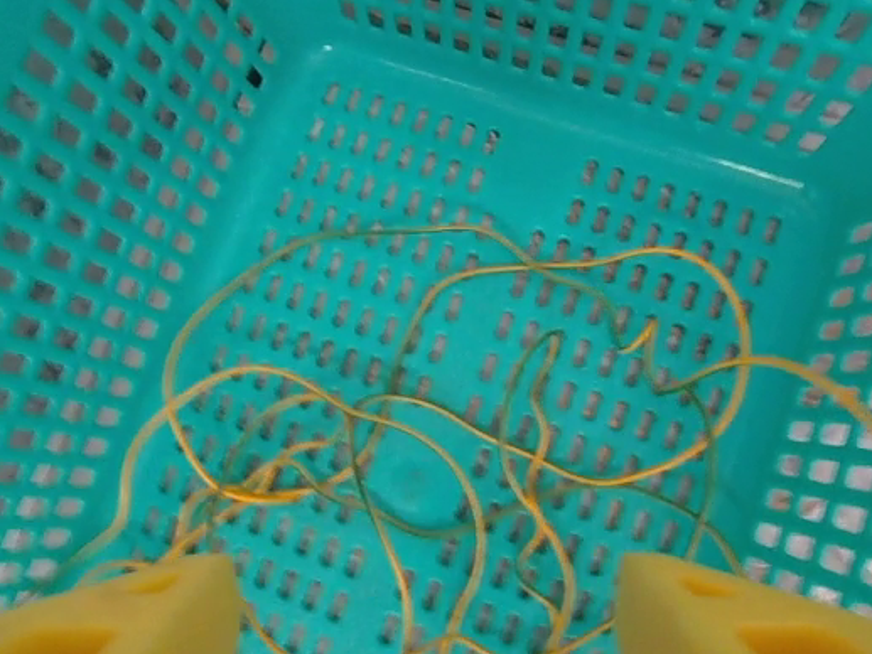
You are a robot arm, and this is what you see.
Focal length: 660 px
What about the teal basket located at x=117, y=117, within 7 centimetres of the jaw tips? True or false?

False.

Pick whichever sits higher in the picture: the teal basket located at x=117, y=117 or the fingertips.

The teal basket located at x=117, y=117.

